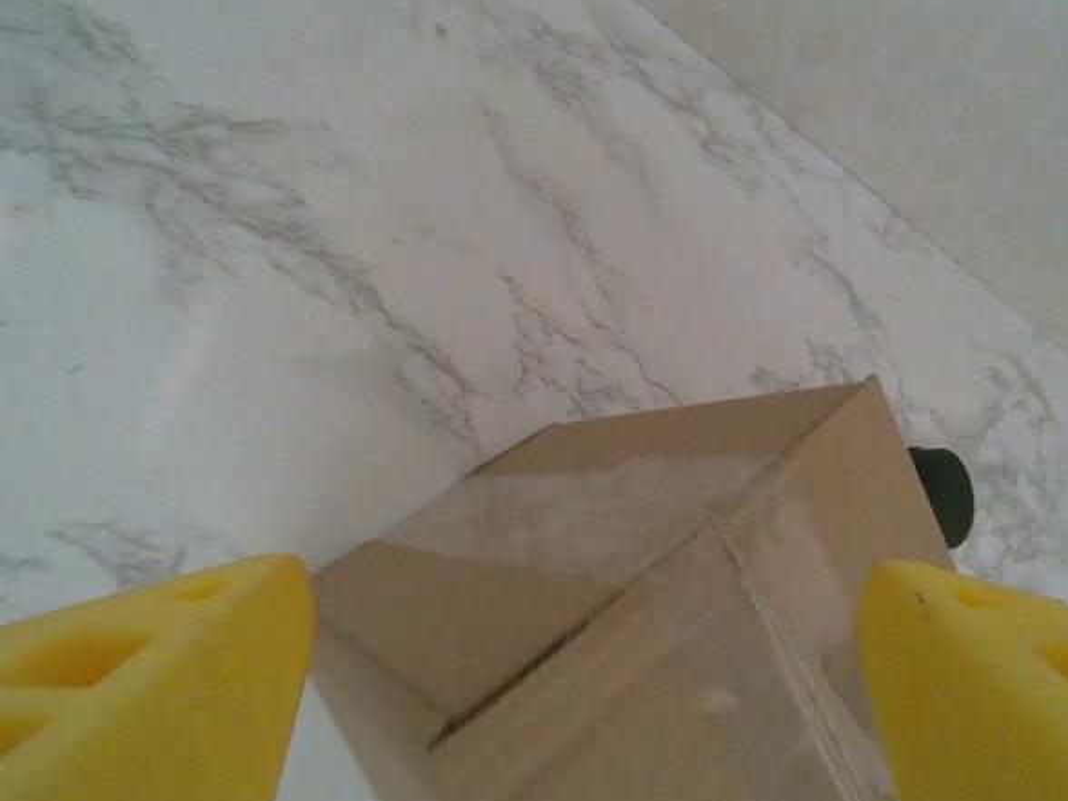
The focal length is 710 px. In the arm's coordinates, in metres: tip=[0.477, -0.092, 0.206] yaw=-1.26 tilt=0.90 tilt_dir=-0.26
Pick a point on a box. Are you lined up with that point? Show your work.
Box: at (611, 623)
Spot straight below the gripper: (280, 545)
Gap right in the image ≈ 0.023 m
Gap up in the image ≈ -0.008 m
Image right, in the arm's axes = (cos(yaw), sin(yaw)) = (cos(-1.26), sin(-1.26)) = (0.306, -0.952)
Image up, in the arm's axes = (-sin(yaw), cos(yaw)) = (0.952, 0.306)
Move = gap right × image right + gap up × image up = 0.023 × (0.306, -0.952) + (-0.008) × (0.952, 0.306) = (-0.001, -0.024) m
New position = tip + move = (0.477, -0.092) + (-0.001, -0.024) = (0.476, -0.116) m
Length of the move = √((-0.001)² + (-0.024)²) = 0.024 m
Lined up (within 0.02 m)? 0.024 ≥ 0.02, so no
